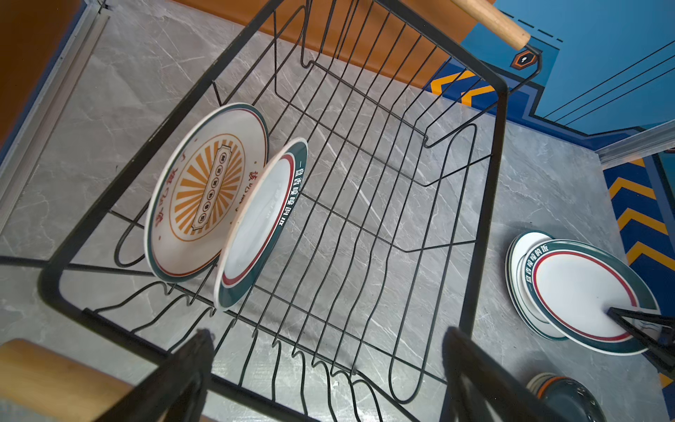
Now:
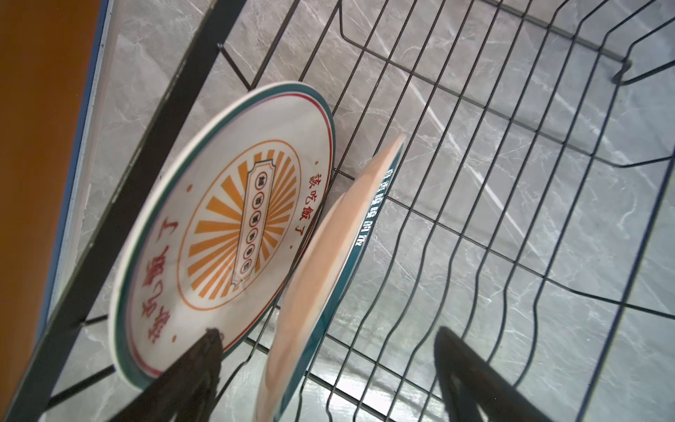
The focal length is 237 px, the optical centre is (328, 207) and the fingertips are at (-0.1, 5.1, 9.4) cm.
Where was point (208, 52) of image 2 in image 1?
[209, 83]
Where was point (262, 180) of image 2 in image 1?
[223, 158]
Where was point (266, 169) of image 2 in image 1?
[226, 152]
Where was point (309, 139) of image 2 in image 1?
[253, 144]
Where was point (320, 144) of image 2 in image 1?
[259, 150]
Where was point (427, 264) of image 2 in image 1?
[326, 240]
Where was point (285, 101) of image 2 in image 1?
[244, 114]
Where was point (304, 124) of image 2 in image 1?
[252, 133]
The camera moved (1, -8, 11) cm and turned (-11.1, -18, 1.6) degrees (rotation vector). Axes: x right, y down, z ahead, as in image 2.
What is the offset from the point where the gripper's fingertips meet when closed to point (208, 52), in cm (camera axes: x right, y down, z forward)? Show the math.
Same point in image 1: (209, 83)
Lens distortion: small
Corrected for the turn = (209, 83) rotated by (11.1, 18, -1.6) degrees = (279, 38)
Disparity in x = 279 - 208 = 71 px
Pixels from centre = 279 - 328 = -49 px
Depth = (focal length · move right - pixels from centre · move ahead) / disparity = (237 · 1 - (-49) · 11) / 71 = (237 - (-539)) / 71 = 776 / 71 = 10.9 cm
Right of the camera ≈ -5.5 cm
Down from the camera ≈ -6.7 cm
From the fingertips = (right, down, depth) - fingertips = (-5.5, -6.7, 10.9) - (-0.1, 5.1, 9.4) = (-5.4, -11.8, 1.5) cm
Would closing now pinch that exact spot? no
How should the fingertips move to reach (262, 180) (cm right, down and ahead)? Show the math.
Same point in image 1: (223, 158)
Lens distortion: small
Corrected for the turn = (223, 158) rotated by (11.1, 18, -1.6) degrees = (298, 116)
Disparity in y = 116 - 180 = -64 px
Pixels from centre = 116 - 207 = -91 px
Depth = (focal length · move down - pixels from centre · move ahead) / disparity = (237 · (-8) - (-91) · 11) / (-64) = (-1896 - (-1001)) / (-64) = -895 / (-64) = 14.0 cm
Right of the camera = (x - centre x) · depth / focal length = (262 - 328) · 14.0 / 237 = -3.9 cm
Down from the camera = (y - centre y) · depth / focal length = (180 - 207) · 14.0 / 237 = -1.6 cm
From the fingertips = (right, down, depth) - fingertips = (-3.9, -1.6, 14.0) - (-0.1, 5.1, 9.4) = (-3.8, -6.7, 4.6) cm
Would closing now pinch that exact spot? no
